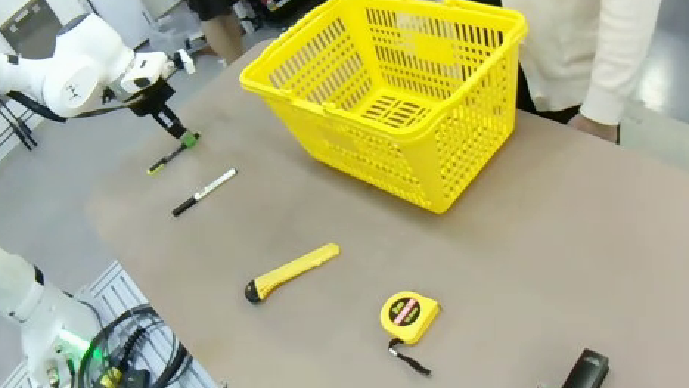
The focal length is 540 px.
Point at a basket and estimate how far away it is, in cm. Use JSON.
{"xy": [394, 86], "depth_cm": 90.6}
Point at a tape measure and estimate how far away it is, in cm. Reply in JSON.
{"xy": [407, 314], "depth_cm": 62.3}
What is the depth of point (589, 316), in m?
0.571
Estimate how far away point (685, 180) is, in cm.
62.8
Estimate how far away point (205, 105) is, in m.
1.112
